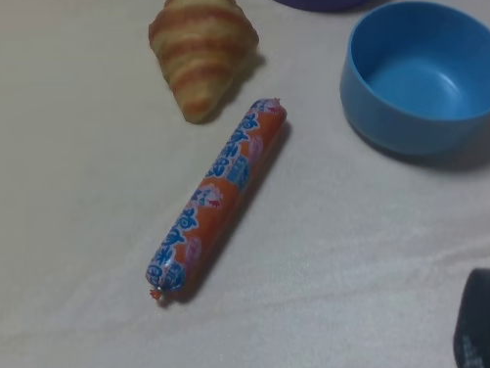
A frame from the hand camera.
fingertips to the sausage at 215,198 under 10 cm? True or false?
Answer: false
